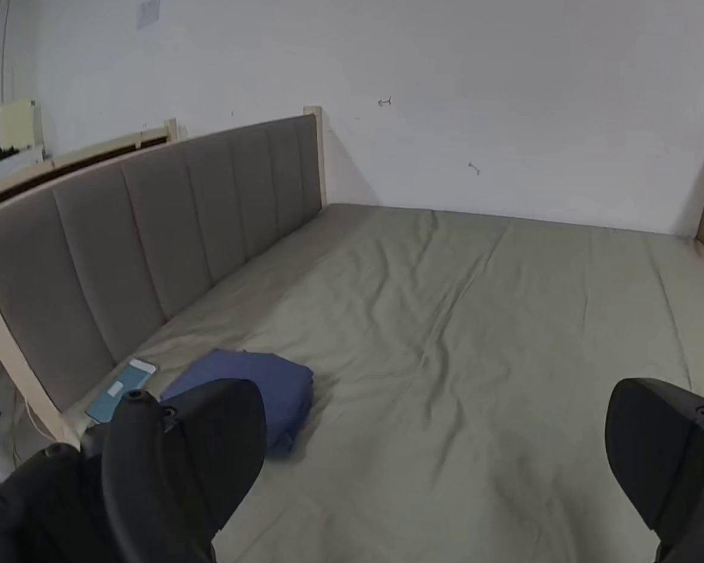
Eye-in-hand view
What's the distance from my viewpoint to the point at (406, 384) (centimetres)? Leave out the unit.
52.8
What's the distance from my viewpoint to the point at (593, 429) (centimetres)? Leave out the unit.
38.0
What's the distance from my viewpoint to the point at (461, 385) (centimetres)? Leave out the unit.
50.7
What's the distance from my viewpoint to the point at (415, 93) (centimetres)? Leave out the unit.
103.6
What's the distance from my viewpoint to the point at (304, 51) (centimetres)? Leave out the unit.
111.3
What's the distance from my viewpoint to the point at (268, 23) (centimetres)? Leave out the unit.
110.4
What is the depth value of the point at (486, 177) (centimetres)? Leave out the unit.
108.2
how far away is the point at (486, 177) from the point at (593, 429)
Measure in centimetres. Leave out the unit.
92.9
